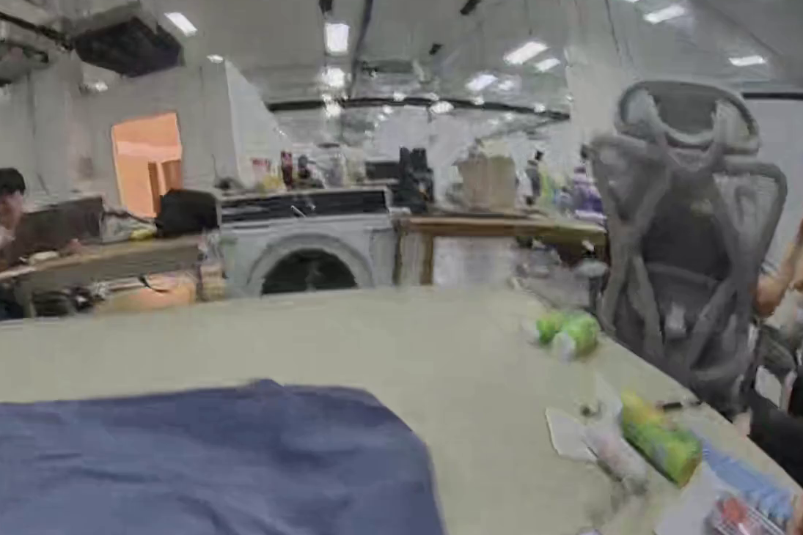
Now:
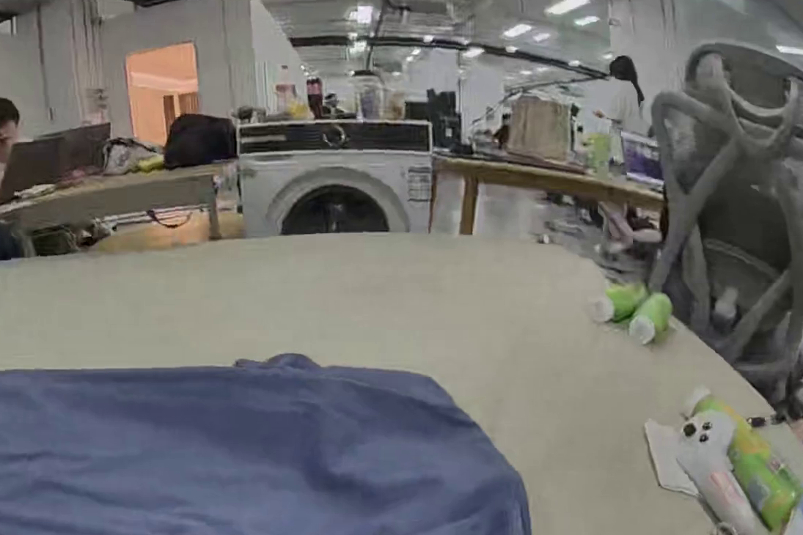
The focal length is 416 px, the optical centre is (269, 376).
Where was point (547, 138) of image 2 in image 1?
[494, 189]
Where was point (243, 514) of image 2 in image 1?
[227, 480]
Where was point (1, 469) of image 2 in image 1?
[42, 466]
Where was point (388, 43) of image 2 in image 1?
[361, 104]
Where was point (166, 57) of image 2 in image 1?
[150, 126]
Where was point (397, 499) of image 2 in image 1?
[334, 463]
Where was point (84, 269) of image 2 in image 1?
[86, 324]
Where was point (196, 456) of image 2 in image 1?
[193, 449]
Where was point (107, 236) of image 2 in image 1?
[103, 300]
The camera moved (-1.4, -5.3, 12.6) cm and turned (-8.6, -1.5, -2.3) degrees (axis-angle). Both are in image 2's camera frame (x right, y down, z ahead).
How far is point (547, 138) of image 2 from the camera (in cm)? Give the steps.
In image 1: (494, 189)
Lens distortion: too large to triangulate
Estimated depth ≈ 93.7 cm
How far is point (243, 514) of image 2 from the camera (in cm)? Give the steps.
In image 1: (227, 480)
Lens distortion: small
Without the rotation = (227, 480) rotated by (8.6, 1.5, 2.3) degrees = (236, 414)
Parallax in y = 414 - 514 = -100 px
Pixels from centre = 414 - 376 = 38 px
Depth = (focal length · move down - pixels from centre · move ahead) / parallax = (416 · (-5.3) - 38 · 12.6) / (-100) = (-2204.8 - 478.8) / (-100) = -2683.6 / (-100) = 26.8 cm
